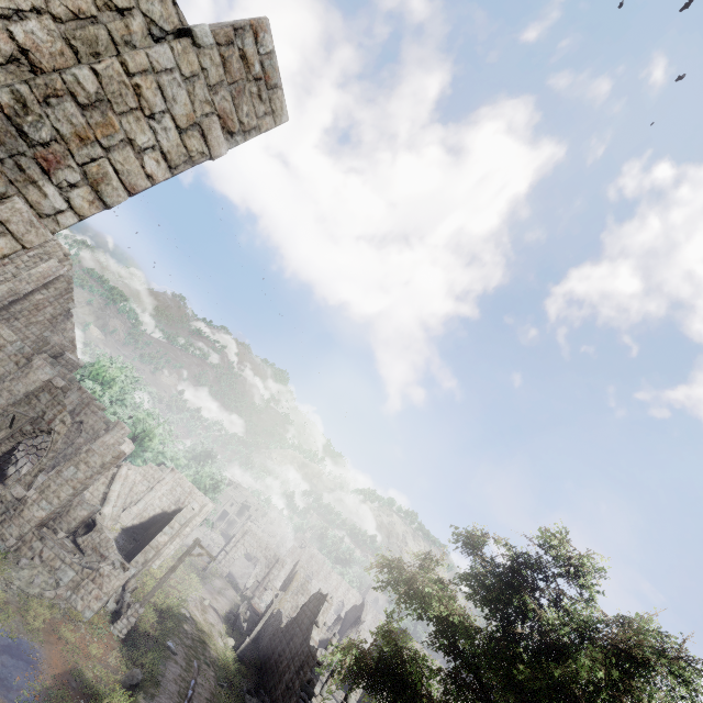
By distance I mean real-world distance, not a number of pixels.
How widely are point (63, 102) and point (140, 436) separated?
40.0 metres

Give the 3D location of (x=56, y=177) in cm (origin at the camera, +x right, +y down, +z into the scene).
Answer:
(-331, -195, 394)

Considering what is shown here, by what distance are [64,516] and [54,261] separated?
17670 millimetres

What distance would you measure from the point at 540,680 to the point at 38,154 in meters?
15.0

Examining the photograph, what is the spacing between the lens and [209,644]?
23.2m

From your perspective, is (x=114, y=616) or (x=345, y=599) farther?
(x=345, y=599)

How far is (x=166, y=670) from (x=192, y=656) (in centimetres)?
400

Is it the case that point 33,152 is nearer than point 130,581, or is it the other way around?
point 33,152

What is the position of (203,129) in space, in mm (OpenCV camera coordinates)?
(-2069, -3115, 4922)

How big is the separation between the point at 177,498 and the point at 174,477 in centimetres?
202

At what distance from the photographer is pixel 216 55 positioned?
471 cm

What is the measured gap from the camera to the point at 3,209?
3.69 meters

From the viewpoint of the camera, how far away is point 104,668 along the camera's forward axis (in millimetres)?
13789

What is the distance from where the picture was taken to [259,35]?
198 inches

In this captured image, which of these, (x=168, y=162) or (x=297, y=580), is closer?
(x=168, y=162)

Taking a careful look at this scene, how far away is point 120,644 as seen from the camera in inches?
626

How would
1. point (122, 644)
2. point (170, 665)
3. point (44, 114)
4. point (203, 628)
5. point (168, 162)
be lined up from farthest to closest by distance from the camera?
1. point (203, 628)
2. point (170, 665)
3. point (122, 644)
4. point (168, 162)
5. point (44, 114)

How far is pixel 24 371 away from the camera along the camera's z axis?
59.5ft

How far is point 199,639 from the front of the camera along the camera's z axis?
74.2 feet

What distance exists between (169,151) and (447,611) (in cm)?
1353

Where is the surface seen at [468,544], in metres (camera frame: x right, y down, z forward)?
(4.90, 8.07, 14.71)

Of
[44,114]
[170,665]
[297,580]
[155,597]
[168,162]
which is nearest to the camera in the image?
[44,114]
